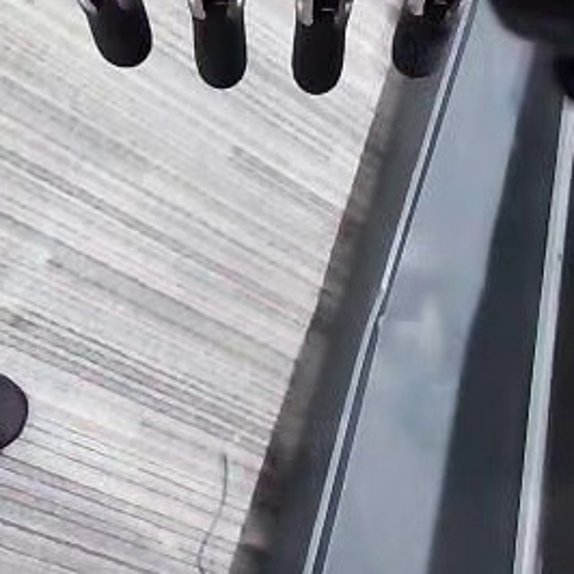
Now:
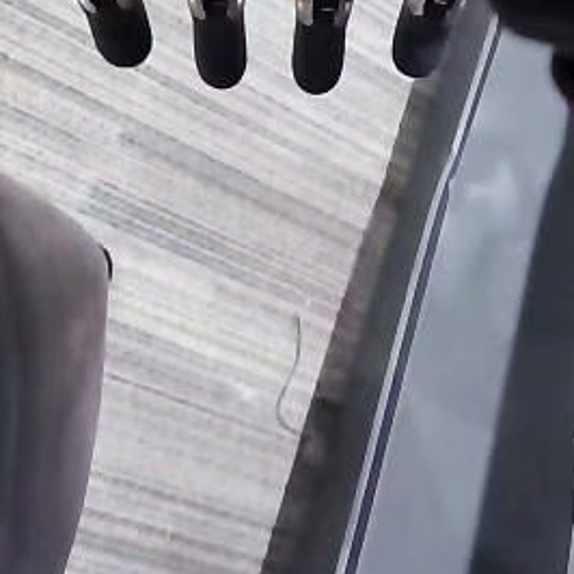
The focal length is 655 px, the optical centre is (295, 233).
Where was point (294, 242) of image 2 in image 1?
[225, 372]
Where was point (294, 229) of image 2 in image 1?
[225, 359]
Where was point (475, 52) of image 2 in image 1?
[406, 190]
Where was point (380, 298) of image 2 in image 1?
[311, 436]
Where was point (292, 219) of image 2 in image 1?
[223, 348]
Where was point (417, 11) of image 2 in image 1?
on the gripper
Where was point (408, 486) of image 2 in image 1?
out of view
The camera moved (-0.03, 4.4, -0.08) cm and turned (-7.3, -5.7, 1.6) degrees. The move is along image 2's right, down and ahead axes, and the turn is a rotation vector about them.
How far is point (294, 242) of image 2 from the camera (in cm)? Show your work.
Match in image 1: (225, 372)
Lens distortion: small
Corrected for the turn = (225, 372) rotated by (7.3, 5.7, -1.6) degrees = (294, 287)
Shift in y = 287 − 242 = 45 px
Pixels from centre = 287 − 233 = 54 px
Depth = (focal length × move down − pixels from centre × move ahead) / shift = (655 × 4.4 − 54 × (-0.08)) / 45 = (2882 − (-4.32)) / 45 = 2886.32 / 45 = 64.1 cm
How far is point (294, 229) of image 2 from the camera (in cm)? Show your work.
Match in image 1: (225, 359)
Lens distortion: small
Corrected for the turn = (225, 359) rotated by (7.3, 5.7, -1.6) degrees = (293, 275)
Shift in y = 275 − 229 = 46 px
Pixels from centre = 275 − 233 = 42 px
Depth = (focal length × move down − pixels from centre × move ahead) / shift = (655 × 4.4 − 42 × (-0.08)) / 46 = (2882 − (-3.36)) / 46 = 2885.36 / 46 = 62.7 cm
